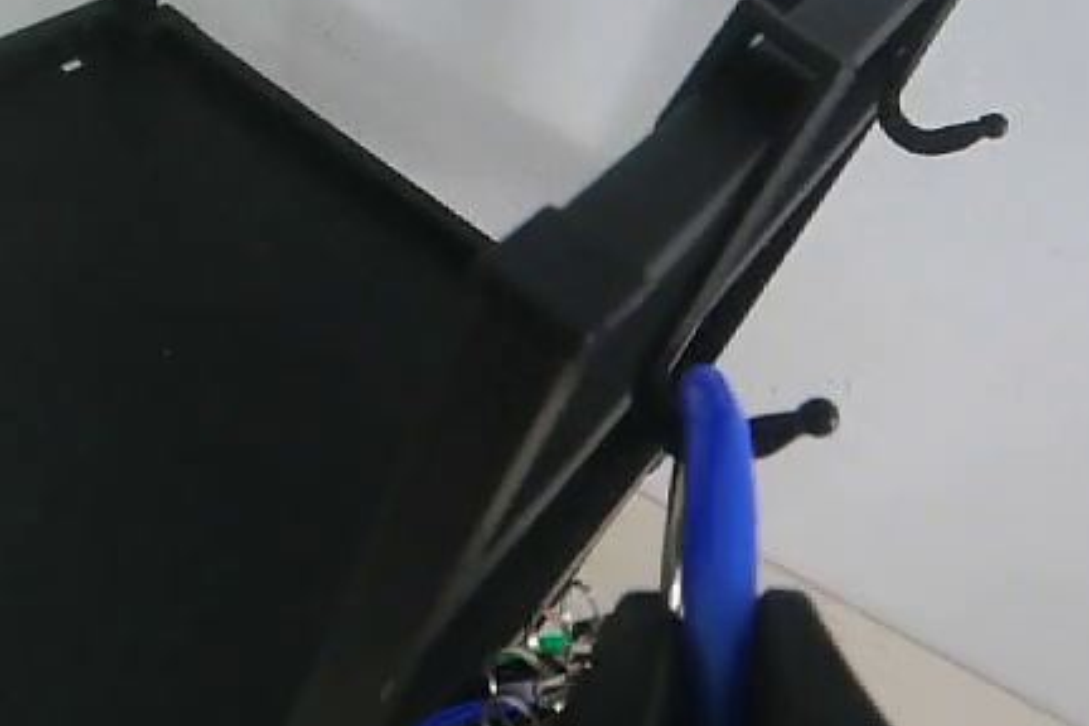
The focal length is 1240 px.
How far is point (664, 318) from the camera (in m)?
0.168
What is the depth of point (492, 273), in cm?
10.7
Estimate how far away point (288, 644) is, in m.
0.304
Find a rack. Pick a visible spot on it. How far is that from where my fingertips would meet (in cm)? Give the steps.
Where the fingertips would meet: pixel (713, 681), depth ≈ 12.0 cm
Rack: pixel (273, 439), depth ≈ 34.3 cm
Ahead = object depth - fingertip depth = 34.3 - 12.0 = 22.3 cm
Right of the fingertips ≈ -12.2 cm
Down from the fingertips ≈ -0.8 cm
Total distance = √(ahead² + right² + down²) = √(22.3² + (-12.2)² + (-0.8)²) = 25.4 cm
